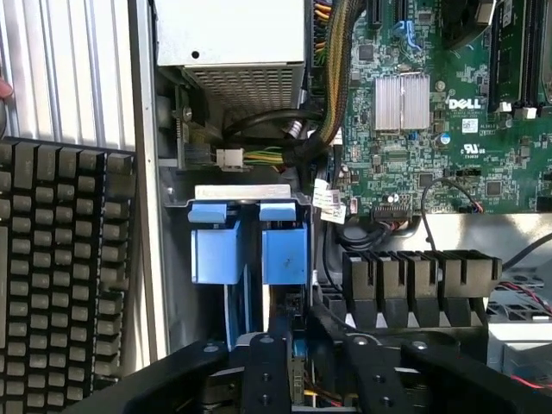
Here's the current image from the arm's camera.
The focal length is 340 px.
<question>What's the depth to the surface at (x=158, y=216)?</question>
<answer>approx. 5.9 in</answer>
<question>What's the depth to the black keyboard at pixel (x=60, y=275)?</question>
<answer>approx. 11.7 in</answer>
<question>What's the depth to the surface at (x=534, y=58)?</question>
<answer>approx. 10.4 in</answer>
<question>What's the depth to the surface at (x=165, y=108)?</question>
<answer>approx. 6.2 in</answer>
